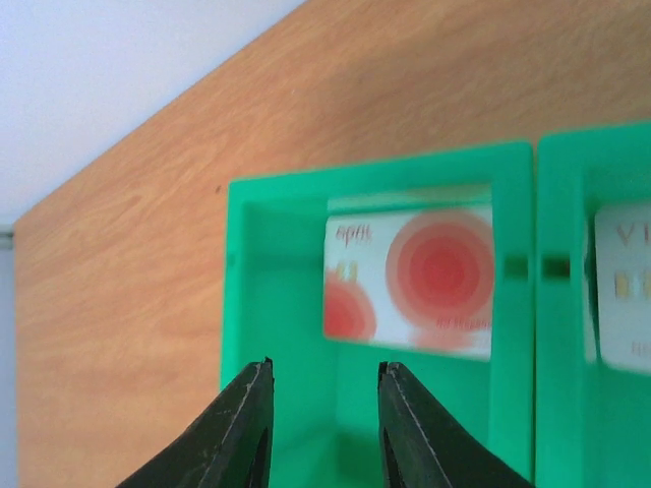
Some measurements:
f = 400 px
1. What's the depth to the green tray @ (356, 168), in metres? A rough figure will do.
It's 0.14 metres away.
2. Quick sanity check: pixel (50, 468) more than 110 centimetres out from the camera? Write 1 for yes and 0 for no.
0
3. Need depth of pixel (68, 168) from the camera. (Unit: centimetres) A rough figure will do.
About 44 centimetres.
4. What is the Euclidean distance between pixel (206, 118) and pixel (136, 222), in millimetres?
About 120 millimetres, straight-line.
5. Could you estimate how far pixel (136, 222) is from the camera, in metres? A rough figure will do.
0.36 metres.
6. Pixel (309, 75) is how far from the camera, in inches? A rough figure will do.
10 inches.
